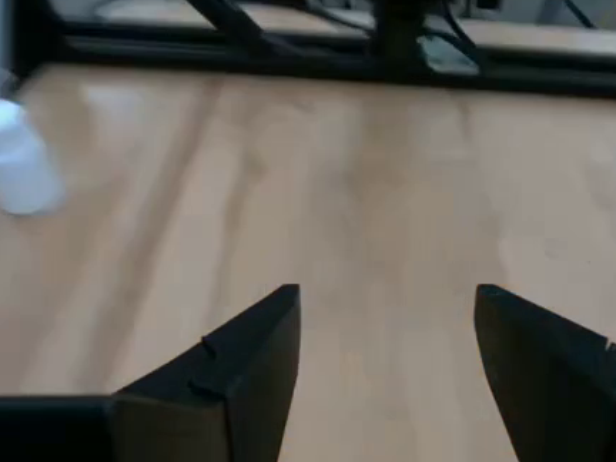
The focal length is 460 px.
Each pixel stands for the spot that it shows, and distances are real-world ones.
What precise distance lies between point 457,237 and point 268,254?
13.5cm

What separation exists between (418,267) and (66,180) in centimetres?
27.2

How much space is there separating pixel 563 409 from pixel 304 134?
0.364 metres

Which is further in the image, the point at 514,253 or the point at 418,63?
the point at 418,63

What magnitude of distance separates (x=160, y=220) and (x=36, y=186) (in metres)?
0.085

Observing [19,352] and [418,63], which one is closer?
[19,352]

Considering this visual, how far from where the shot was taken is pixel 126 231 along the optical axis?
0.327m

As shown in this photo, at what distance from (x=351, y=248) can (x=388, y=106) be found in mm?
191

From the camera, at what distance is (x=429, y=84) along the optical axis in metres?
0.471

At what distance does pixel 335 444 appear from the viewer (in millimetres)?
232

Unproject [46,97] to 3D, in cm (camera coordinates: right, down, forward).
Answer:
(-24.2, -12.4, 44.1)

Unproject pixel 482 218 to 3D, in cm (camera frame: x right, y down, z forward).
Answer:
(13.3, -0.9, 34.1)

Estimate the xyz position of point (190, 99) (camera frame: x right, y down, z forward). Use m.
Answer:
(-0.111, -0.126, 0.445)

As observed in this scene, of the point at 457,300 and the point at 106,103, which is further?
the point at 106,103

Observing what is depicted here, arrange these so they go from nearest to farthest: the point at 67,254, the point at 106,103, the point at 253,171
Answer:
the point at 67,254
the point at 253,171
the point at 106,103

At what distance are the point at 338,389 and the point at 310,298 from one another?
0.061m

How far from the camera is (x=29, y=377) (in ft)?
0.835

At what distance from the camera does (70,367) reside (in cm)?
25.9

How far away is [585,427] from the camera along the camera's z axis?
0.202 feet

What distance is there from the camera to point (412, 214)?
1.128ft

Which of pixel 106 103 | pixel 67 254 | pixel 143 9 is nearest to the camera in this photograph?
pixel 67 254

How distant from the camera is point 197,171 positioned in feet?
1.224

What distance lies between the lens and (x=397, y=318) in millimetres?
281
